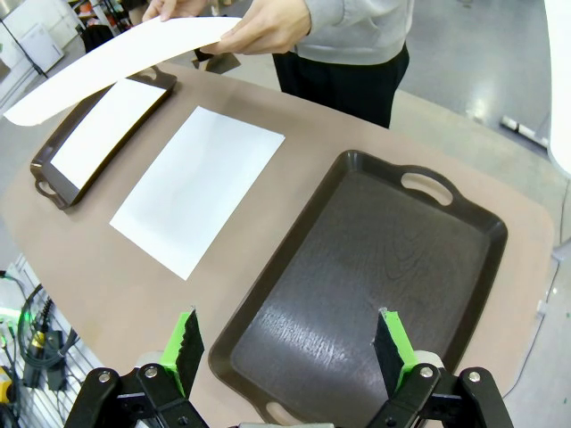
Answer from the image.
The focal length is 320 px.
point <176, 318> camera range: 449 millimetres
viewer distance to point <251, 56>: 2021 millimetres
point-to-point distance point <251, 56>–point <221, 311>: 2034 millimetres
